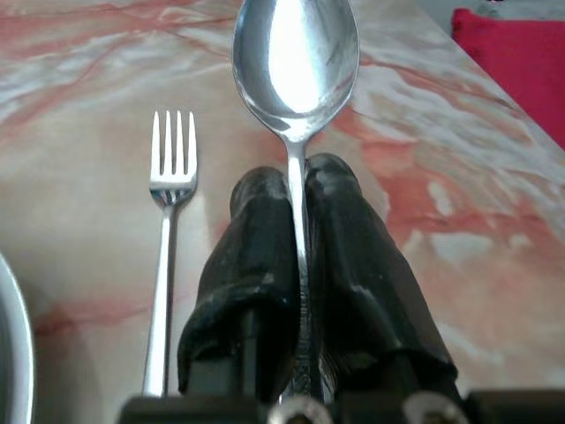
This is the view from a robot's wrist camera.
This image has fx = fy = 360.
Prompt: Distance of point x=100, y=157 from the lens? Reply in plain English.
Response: The depth is 174 mm.

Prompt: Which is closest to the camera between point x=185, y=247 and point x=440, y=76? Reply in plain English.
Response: I'd say point x=185, y=247.

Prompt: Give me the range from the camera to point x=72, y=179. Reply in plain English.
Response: The camera is 164 mm from point x=72, y=179.

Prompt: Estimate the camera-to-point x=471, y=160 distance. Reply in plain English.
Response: 203 mm or so.

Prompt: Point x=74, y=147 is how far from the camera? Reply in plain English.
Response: Looks like 177 mm.

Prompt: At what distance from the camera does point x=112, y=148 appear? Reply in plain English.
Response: Point x=112, y=148 sits about 178 mm away.

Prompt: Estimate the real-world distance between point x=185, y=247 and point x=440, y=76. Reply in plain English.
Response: Straight line: 226 mm.

